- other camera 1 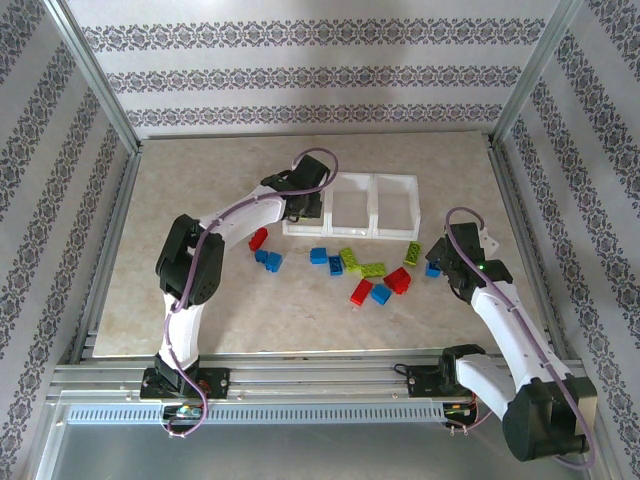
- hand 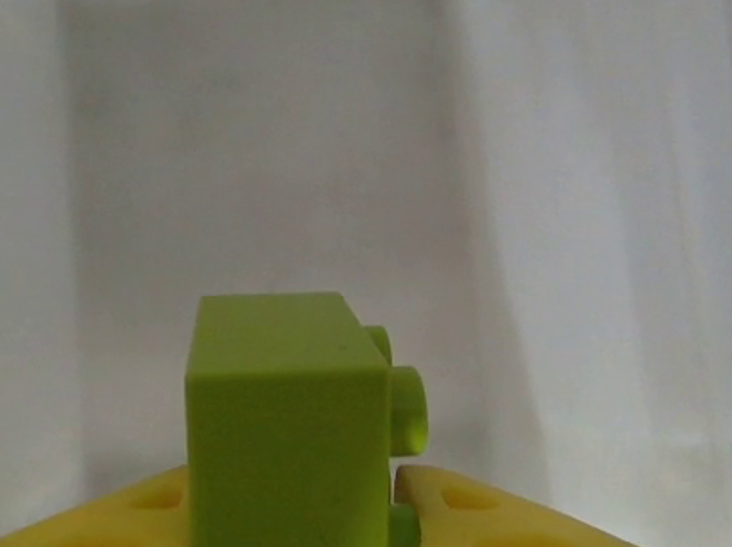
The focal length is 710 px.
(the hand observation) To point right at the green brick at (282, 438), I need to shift 0.3 centimeters left and 2.5 centimeters up.
